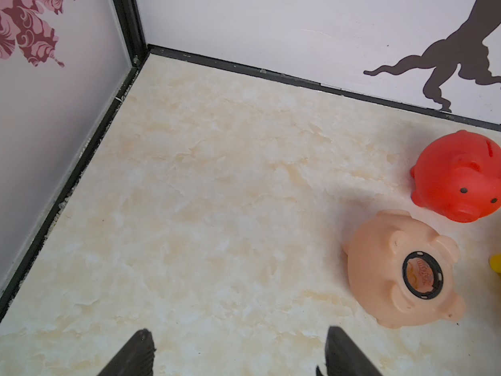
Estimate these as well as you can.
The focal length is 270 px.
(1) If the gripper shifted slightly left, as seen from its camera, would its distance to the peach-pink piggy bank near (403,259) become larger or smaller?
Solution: larger
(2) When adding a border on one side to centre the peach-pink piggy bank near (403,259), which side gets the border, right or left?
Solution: right
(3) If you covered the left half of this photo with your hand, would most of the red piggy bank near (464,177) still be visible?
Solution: yes
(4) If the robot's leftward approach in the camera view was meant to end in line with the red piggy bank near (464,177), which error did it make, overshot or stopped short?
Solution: overshot
